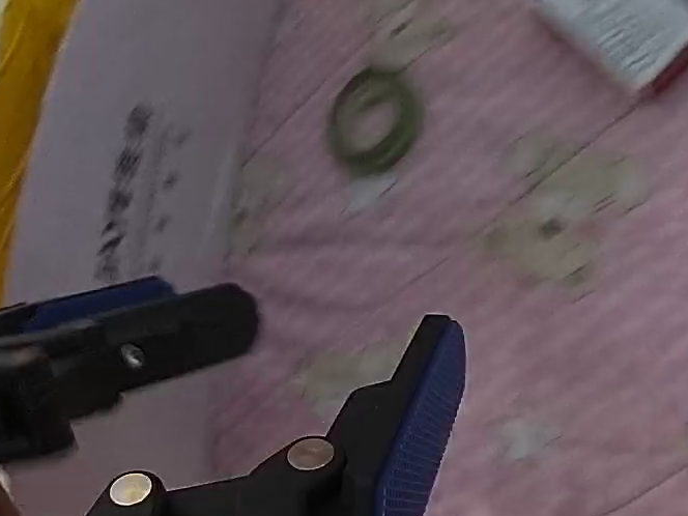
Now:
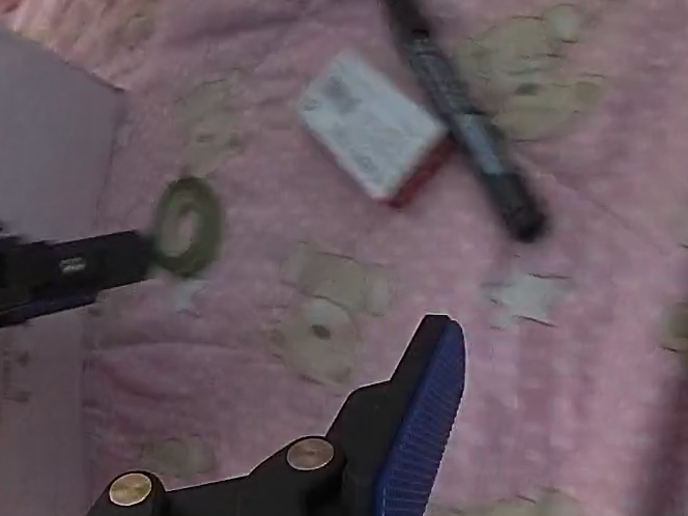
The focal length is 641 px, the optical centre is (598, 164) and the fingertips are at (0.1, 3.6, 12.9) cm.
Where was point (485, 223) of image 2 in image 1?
out of view
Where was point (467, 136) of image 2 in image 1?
out of view
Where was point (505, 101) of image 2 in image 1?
out of view
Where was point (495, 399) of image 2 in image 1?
out of view
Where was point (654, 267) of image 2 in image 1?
out of view
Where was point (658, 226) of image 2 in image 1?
out of view
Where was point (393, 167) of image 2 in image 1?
[650, 56]
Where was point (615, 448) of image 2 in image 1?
out of view
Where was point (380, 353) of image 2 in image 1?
[623, 255]
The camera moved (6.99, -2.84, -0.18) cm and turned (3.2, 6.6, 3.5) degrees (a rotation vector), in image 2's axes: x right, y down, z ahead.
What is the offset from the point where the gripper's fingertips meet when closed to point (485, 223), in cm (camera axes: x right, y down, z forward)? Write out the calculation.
In image 1: out of view, so can't triangulate
Depth: about 23.2 cm
Right of the camera = (x - centre x) * depth / focal length = (485 - 598) * 23.2 / 641 = -4.1 cm
Down from the camera = (y - centre y) * depth / focal length = (223 - 164) * 23.2 / 641 = 2.1 cm
Offset = (right, down, depth) - fingertips = (-4.1, 2.1, 23.2) - (0.1, 3.6, 12.9) = (-4.2, -1.5, 10.3) cm
If I closed now, would that point be between the fingertips? no
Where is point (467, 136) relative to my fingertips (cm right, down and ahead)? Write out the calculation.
In image 1: out of view, so can't triangulate
Depth: about 23.6 cm
Right of the camera = (x - centre x) * depth / focal length = (467 - 598) * 23.6 / 641 = -4.8 cm
Down from the camera = (y - centre y) * depth / focal length = (136 - 164) * 23.6 / 641 = -1.0 cm
Offset = (right, down, depth) - fingertips = (-4.8, -1.0, 23.6) - (0.1, 3.6, 12.9) = (-4.9, -4.6, 10.7) cm
If I closed now, would that point be between the fingertips? no
